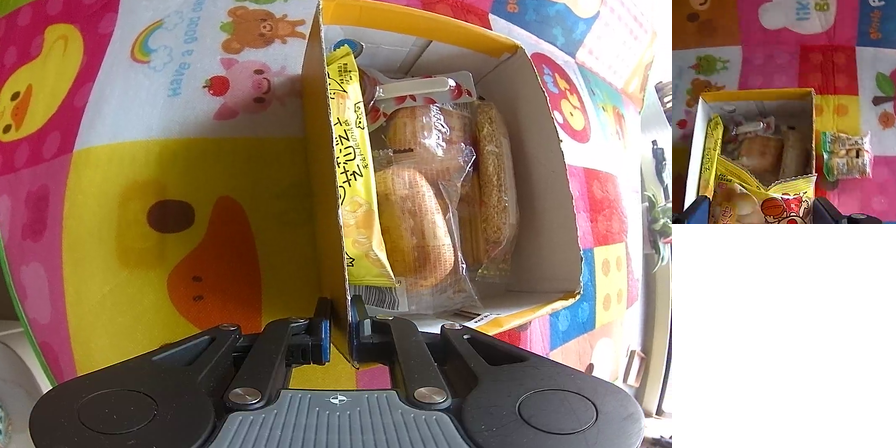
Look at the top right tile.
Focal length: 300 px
In camera coordinates, the small green-edged snack pack at (847,157) has a depth of 40.5 cm.
The real-world width of the small green-edged snack pack at (847,157) is close to 6.8 cm.
